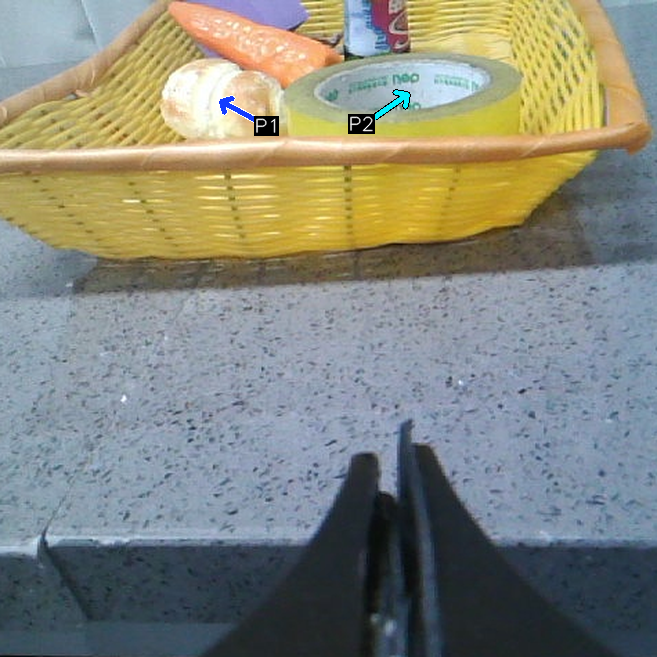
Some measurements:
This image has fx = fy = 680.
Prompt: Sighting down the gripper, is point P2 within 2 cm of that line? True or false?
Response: false

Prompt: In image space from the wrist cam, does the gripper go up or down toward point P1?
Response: up

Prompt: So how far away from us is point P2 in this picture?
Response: 36.3 cm

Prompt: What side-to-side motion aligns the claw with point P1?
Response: 9.4 cm to the left

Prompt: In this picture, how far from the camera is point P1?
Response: 38.1 cm

